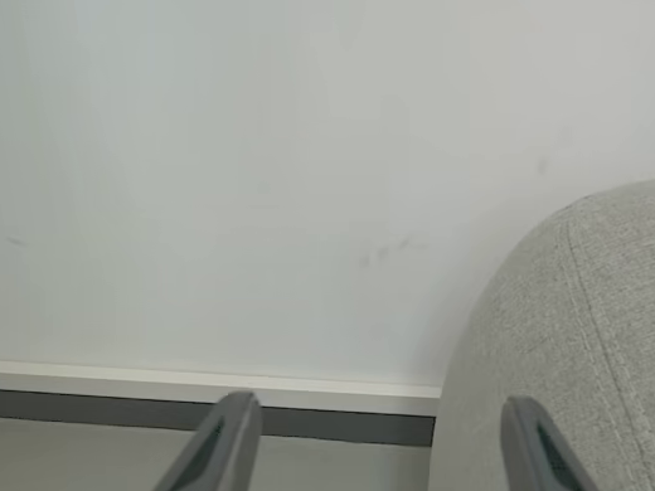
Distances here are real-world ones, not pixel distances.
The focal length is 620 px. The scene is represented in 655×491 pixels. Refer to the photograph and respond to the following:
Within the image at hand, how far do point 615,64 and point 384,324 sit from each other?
242mm

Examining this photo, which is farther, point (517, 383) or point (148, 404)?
point (148, 404)

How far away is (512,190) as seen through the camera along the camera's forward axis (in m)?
0.426

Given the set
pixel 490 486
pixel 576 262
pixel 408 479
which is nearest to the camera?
pixel 490 486

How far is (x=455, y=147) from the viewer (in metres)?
0.419

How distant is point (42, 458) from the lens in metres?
0.541

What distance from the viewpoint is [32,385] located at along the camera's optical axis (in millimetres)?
555

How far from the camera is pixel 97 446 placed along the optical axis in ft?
1.820

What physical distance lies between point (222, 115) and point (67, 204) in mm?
140

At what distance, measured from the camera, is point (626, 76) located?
0.382 meters

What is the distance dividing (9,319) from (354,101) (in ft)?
1.142

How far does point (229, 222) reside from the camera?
0.467 m

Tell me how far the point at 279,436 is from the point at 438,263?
0.762 feet

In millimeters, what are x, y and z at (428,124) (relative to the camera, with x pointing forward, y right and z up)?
(414, 65, 77)

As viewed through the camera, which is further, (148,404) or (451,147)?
(148,404)

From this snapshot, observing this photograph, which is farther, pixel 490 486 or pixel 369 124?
pixel 369 124

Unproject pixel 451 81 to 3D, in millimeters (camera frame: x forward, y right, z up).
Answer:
(399, 76, 100)

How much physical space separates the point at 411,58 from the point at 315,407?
29.3 centimetres

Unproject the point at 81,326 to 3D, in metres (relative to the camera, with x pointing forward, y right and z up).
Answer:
(0.534, -0.209, -0.070)

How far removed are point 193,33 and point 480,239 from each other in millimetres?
228

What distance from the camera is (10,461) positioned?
538mm

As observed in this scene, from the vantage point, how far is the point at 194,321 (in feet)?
1.694

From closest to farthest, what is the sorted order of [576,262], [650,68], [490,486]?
1. [490,486]
2. [576,262]
3. [650,68]
